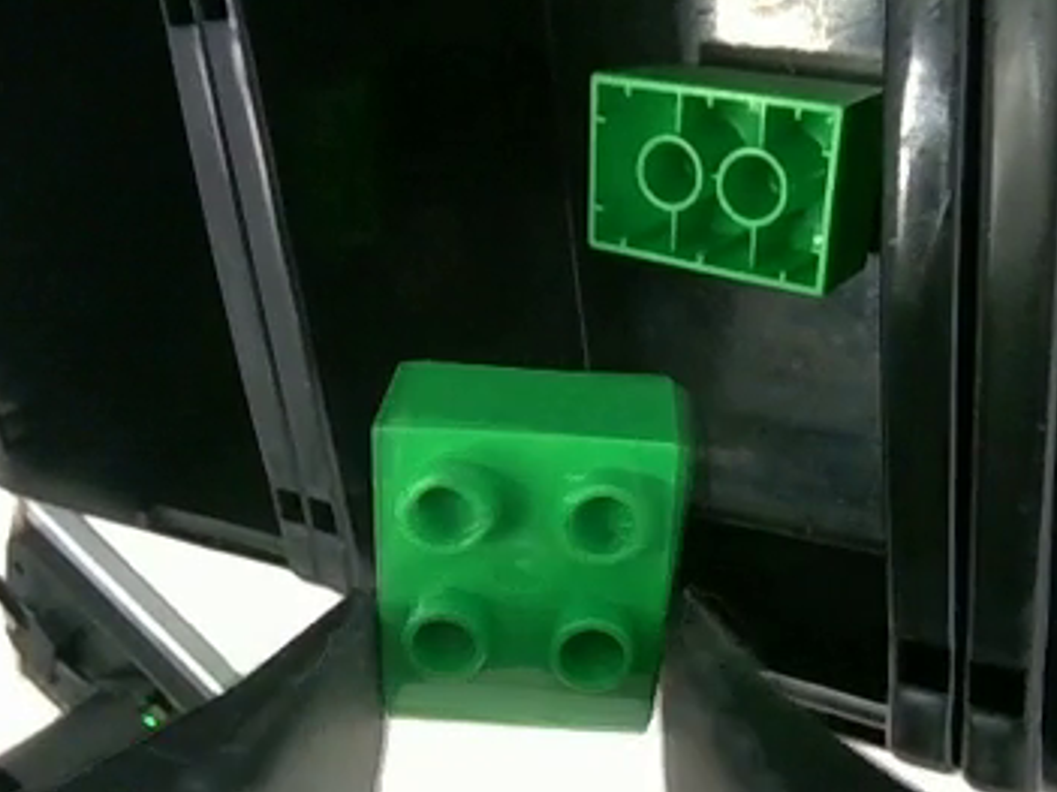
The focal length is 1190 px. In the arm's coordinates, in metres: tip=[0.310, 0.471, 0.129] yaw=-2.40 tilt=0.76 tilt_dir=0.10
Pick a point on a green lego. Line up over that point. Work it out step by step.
Green lego: at (525, 546)
Going straight down, the gripper lands at: (520, 620)
Offset right in the image ≈ 0.009 m
Offset up in the image ≈ 0.019 m
Image right, in the arm's axes = (cos(yaw), sin(yaw)) = (cos(-2.40), sin(-2.40)) = (-0.737, -0.675)
Image up, in the arm's axes = (-sin(yaw), cos(yaw)) = (0.675, -0.737)
Move = offset right * image right + offset up * image up = 0.009 * (-0.737, -0.675) + 0.019 * (0.675, -0.737) = (0.006, -0.020) m
New position = tip + move = (0.310, 0.471) + (0.006, -0.020) = (0.316, 0.451) m
Distance to move = sqrt(0.006^2 + (-0.020)^2) = 0.021 m
Lined up before the move (within 0.02 m)? 0.021 >= 0.02, so no
